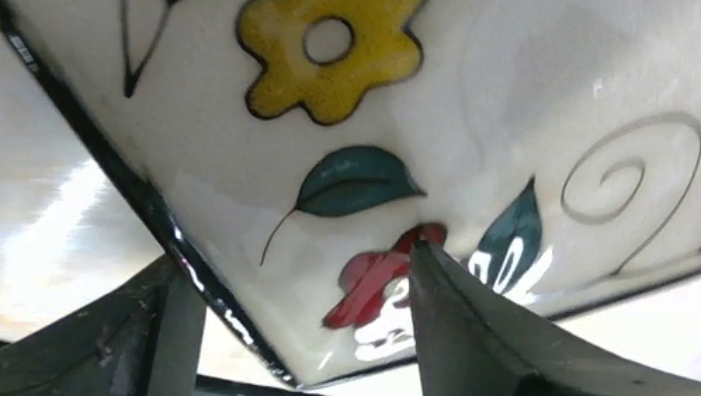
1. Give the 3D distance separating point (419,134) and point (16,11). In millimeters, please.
Taking depth into account, point (419,134) and point (16,11) are 77 mm apart.
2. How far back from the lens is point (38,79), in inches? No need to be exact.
Seen from the camera, point (38,79) lies at a depth of 4 in.
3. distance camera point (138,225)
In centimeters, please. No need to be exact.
In camera coordinates, point (138,225) has a depth of 13 cm.
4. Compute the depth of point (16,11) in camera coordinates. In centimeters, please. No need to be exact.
From where the picture was taken, point (16,11) is about 9 cm away.
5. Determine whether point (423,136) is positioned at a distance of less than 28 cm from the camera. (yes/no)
yes
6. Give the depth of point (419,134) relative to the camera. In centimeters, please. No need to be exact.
Point (419,134) lies at roughly 13 cm from the camera.
